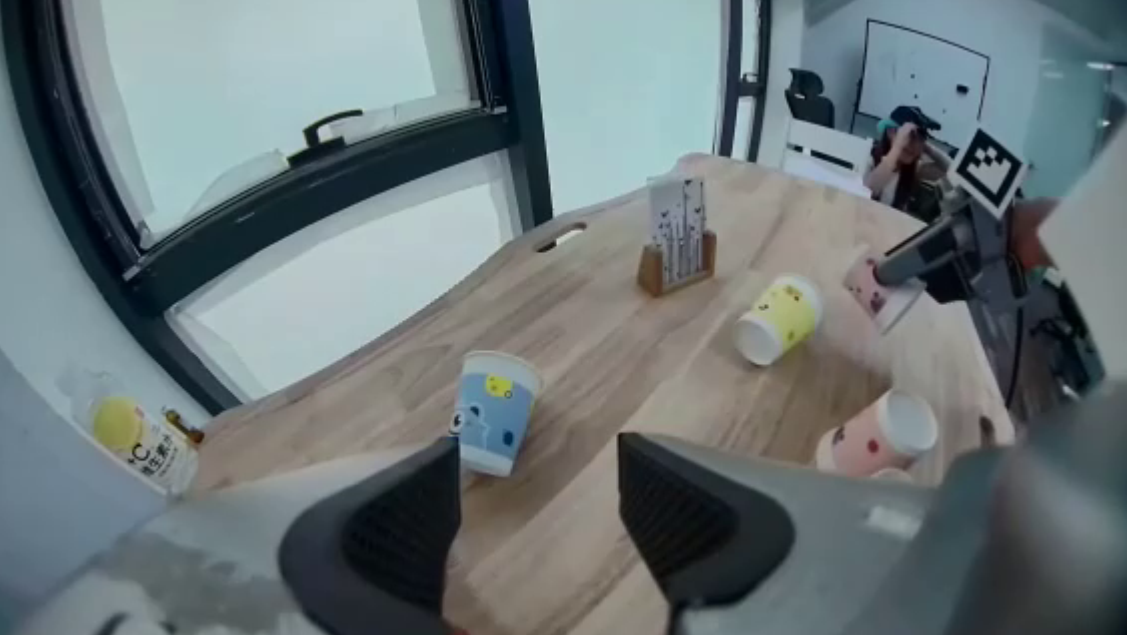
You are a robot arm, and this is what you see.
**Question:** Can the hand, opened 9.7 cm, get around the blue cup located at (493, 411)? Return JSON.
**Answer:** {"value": true}

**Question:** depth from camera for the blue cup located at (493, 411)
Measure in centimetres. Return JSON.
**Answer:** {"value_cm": 21.0}

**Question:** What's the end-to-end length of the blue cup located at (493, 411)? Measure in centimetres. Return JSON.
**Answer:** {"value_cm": 8.9}

